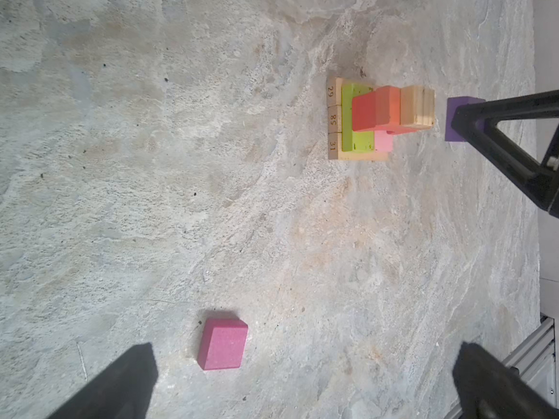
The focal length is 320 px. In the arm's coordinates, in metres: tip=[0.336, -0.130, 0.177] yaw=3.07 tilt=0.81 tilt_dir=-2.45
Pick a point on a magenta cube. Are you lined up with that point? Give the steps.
Magenta cube: at (223, 332)
Spot straight below the gripper: (156, 265)
Gap right in the picture ≈ 0.046 m
Gap up in the picture ≈ -0.050 m
Picture right, in the arm's axes = (cos(yaw), sin(yaw)) = (cos(3.07), sin(3.07)) = (-0.997, 0.072)
Picture up, in the arm's axes = (-sin(yaw), cos(yaw)) = (-0.072, -0.997)
Move = gap right × picture right + gap up × picture up = 0.046 × (-0.997, 0.072) + (-0.050) × (-0.072, -0.997) = (-0.042, 0.053) m
Target = tip + move = (0.336, -0.130) + (-0.042, 0.053) = (0.294, -0.077) m
Distance to move = √((-0.042)² + 0.053²) = 0.068 m
Lined up (within 0.02 m)? 0.068 ≥ 0.02, so no
